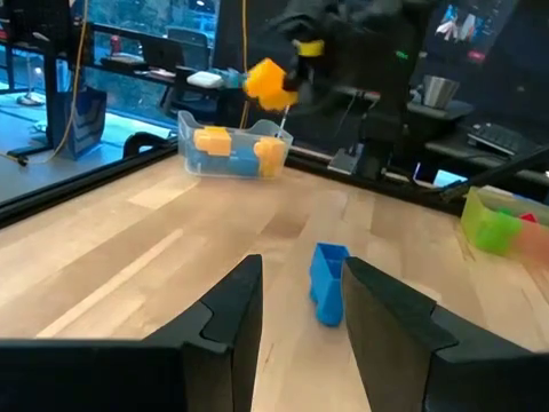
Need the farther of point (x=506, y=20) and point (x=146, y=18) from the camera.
Point (x=146, y=18).
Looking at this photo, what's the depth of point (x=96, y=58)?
2.3 m.
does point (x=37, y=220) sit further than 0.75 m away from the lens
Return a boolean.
False
